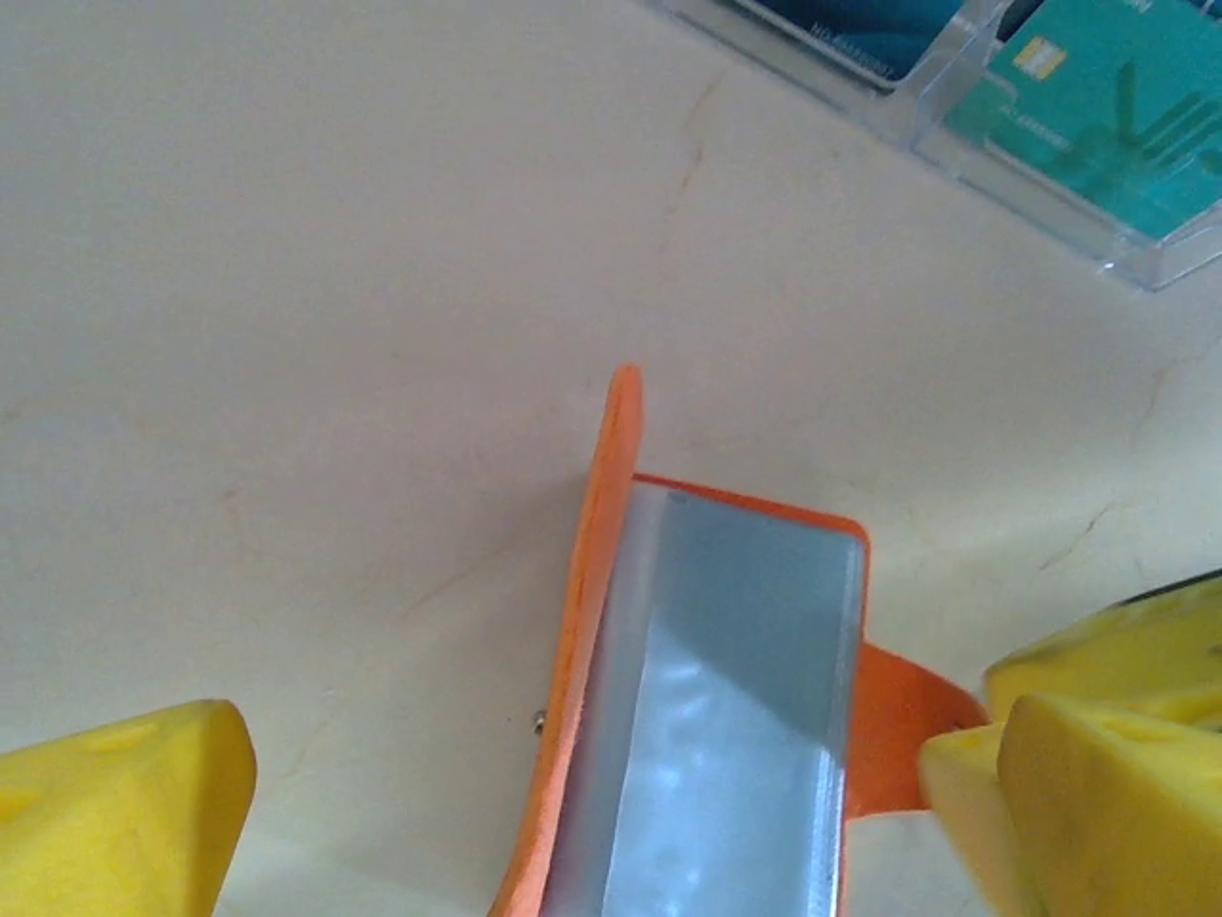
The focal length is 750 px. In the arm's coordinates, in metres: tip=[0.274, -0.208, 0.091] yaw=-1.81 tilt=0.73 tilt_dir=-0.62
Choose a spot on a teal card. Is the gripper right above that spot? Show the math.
Teal card: pixel (1100, 96)
Spot straight below the gripper: (517, 689)
Gap right in the image: about 0.154 m
Gap up in the image: about 0.155 m
Image right, in the arm's axes = (cos(yaw), sin(yaw)) = (cos(-1.81), sin(-1.81)) = (-0.237, -0.972)
Image up, in the arm's axes = (-sin(yaw), cos(yaw)) = (0.972, -0.237)
Move = gap right * image right + gap up * image up = 0.154 * (-0.237, -0.972) + 0.155 * (0.972, -0.237) = (0.114, -0.186) m
Goal = tip + move = (0.274, -0.208) + (0.114, -0.186) = (0.388, -0.394) m
Distance to move = sqrt(0.114^2 + (-0.186)^2) = 0.218 m
Lined up (within 0.02 m)? 0.218 >= 0.02, so no
